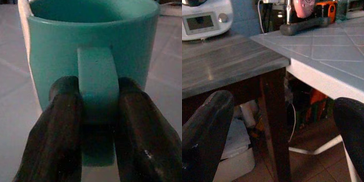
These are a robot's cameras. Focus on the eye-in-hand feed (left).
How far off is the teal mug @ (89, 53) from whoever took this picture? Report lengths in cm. around 8.8 centimetres
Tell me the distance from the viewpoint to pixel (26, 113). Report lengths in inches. around 7.5 inches
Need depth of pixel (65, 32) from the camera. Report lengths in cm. around 8.9 centimetres
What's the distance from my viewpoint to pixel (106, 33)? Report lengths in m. around 0.089 metres
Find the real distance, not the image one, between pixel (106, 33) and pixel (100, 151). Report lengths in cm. around 4.8 centimetres
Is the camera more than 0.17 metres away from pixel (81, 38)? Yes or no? no
